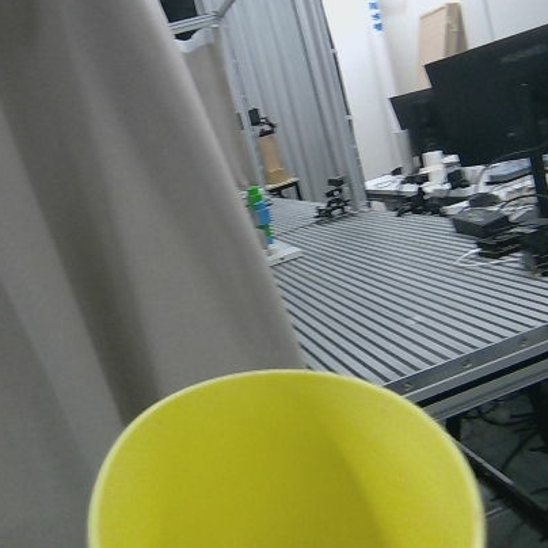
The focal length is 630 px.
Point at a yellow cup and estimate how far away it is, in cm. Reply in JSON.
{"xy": [278, 459], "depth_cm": 14.5}
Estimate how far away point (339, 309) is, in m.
1.054
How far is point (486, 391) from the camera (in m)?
0.759
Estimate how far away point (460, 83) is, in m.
1.651
